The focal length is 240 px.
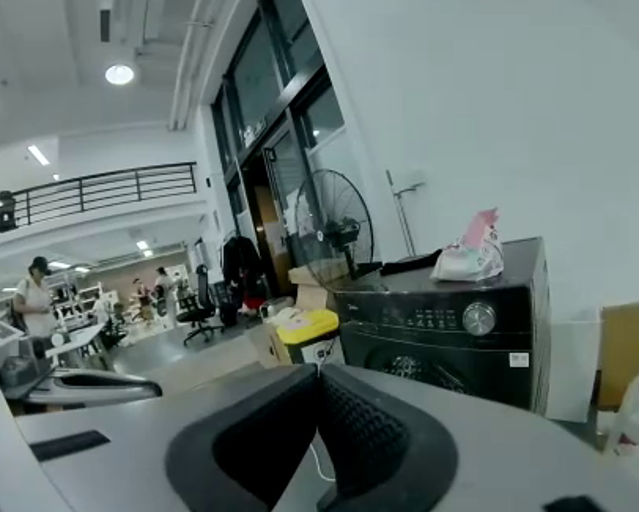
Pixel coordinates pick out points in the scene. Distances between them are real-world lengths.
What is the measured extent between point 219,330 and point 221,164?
10.056 feet

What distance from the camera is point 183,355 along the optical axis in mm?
2759

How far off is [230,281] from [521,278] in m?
3.535

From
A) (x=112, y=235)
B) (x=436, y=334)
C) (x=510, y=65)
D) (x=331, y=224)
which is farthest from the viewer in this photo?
(x=112, y=235)

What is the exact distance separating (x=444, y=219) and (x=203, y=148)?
4.658m

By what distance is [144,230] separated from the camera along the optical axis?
4414mm

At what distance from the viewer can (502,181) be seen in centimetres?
86.7

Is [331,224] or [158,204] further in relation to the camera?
[158,204]

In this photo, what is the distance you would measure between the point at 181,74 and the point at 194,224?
301.5 centimetres

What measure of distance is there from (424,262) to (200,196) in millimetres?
5026

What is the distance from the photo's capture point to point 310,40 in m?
1.955

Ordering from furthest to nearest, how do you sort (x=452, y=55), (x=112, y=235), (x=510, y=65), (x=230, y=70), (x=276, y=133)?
(x=112, y=235), (x=230, y=70), (x=276, y=133), (x=452, y=55), (x=510, y=65)

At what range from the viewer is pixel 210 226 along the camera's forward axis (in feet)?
15.104

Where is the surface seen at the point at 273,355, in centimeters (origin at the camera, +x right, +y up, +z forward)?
(-44.4, -95.1, 216.2)

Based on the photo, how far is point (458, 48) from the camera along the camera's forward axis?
0.805 m

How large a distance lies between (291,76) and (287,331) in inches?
105.18

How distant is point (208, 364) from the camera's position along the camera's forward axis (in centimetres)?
236.9

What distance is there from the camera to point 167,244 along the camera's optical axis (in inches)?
187.80

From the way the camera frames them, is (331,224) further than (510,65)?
Yes

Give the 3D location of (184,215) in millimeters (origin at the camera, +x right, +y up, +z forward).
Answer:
(-2788, 833, 4483)

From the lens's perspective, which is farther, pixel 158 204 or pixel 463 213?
pixel 158 204

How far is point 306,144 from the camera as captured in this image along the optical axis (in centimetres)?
238.1

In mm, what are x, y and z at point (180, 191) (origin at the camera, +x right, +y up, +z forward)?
(-2959, 1352, 4505)
